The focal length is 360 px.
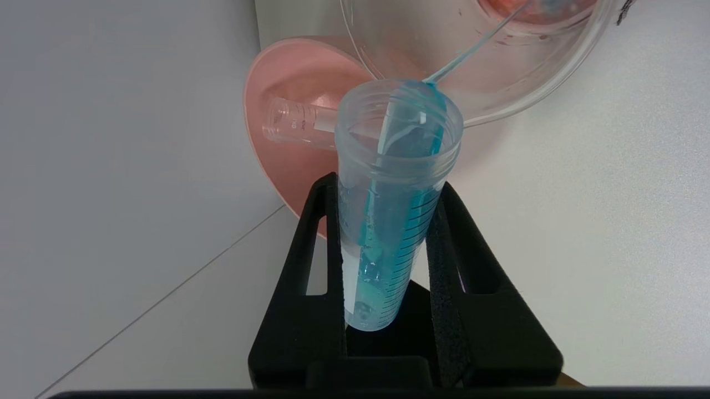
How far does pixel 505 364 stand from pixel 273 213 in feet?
1.332

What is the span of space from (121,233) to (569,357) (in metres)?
0.385

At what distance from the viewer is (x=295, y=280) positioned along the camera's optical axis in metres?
0.084

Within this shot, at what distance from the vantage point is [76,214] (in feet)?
0.831

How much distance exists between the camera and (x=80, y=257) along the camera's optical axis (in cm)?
26.9

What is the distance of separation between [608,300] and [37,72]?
0.385 m

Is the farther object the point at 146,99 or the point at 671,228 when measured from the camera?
the point at 146,99

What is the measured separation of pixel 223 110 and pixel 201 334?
273 mm

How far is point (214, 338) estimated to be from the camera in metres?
0.452

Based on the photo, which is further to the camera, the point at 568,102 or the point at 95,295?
the point at 95,295

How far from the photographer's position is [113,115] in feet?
0.802

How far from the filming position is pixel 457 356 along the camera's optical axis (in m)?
0.073

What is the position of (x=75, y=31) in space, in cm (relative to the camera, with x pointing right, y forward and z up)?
(-16.1, 20.7, 9.7)

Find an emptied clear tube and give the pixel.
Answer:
(297, 122)

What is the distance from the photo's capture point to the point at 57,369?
0.294 m

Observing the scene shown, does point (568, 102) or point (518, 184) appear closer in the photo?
point (568, 102)

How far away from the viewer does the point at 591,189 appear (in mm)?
213

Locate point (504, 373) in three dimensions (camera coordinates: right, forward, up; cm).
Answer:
(2.7, 6.3, -3.2)
